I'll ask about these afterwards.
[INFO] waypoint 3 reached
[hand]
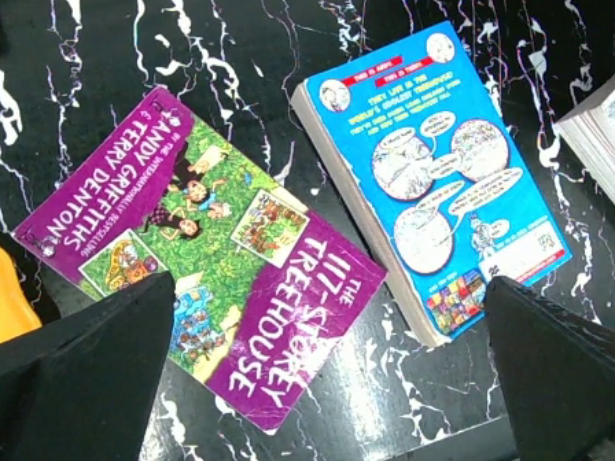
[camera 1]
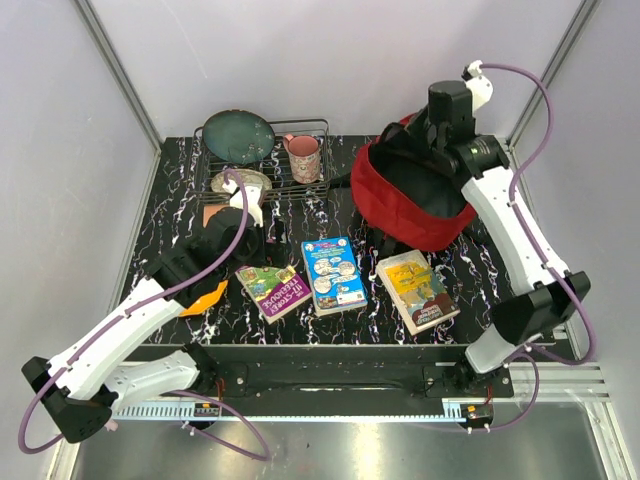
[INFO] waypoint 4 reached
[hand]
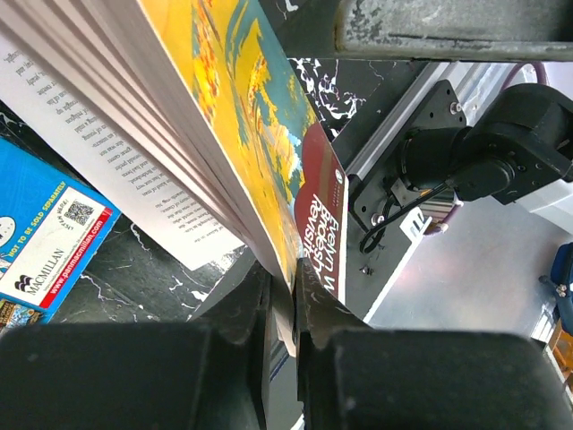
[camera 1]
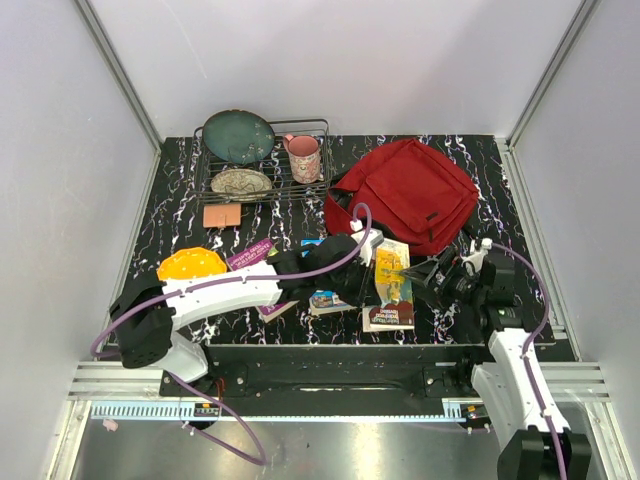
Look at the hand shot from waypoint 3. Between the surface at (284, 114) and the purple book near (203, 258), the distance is one hundred nineteen millimetres.
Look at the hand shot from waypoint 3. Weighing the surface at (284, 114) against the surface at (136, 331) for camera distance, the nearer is the surface at (136, 331).
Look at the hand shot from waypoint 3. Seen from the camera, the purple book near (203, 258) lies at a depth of three hundred forty-two millimetres.
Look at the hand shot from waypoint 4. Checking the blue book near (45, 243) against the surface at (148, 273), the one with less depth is the blue book near (45, 243).
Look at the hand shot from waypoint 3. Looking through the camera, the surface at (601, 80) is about four hundred nineteen millimetres away.
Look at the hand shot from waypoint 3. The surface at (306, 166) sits three hundred eighty-two millimetres from the camera.
